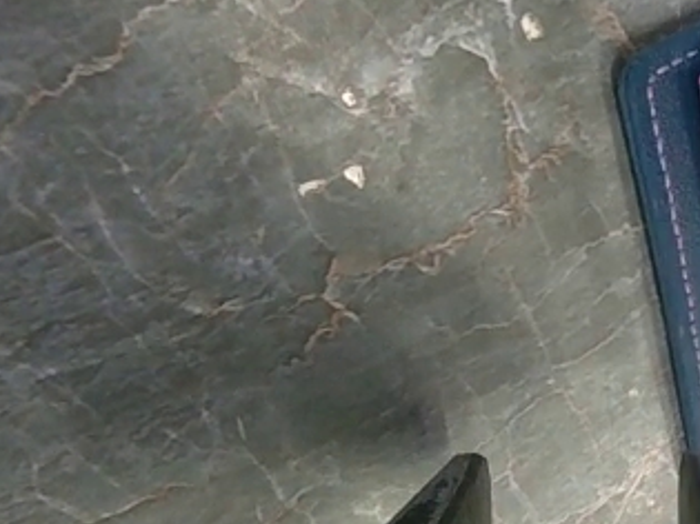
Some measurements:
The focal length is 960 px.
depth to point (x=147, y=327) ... 128 millimetres
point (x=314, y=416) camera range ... 141 millimetres
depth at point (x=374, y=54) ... 126 millimetres
